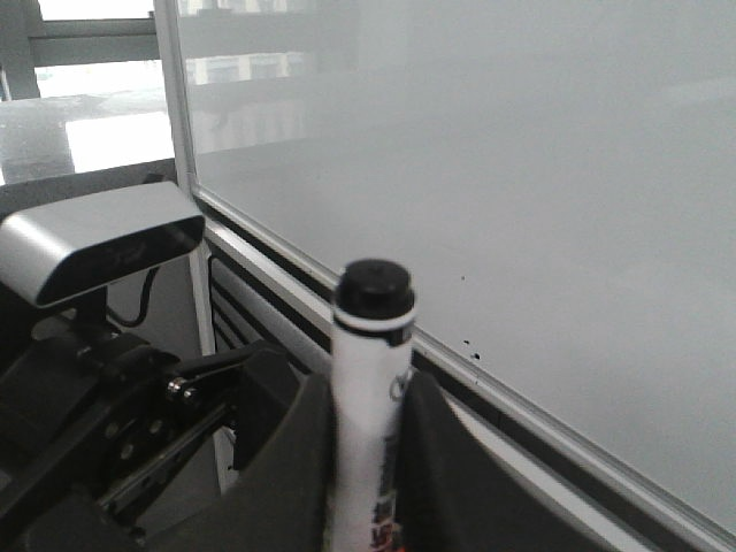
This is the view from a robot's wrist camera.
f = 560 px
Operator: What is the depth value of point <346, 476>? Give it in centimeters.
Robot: 10.6
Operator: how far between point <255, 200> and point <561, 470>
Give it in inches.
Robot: 15.4
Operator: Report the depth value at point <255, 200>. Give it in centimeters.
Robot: 59.4
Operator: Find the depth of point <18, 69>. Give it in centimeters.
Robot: 120.4
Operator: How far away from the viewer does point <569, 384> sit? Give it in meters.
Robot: 0.323
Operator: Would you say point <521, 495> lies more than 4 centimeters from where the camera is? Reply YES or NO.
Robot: YES
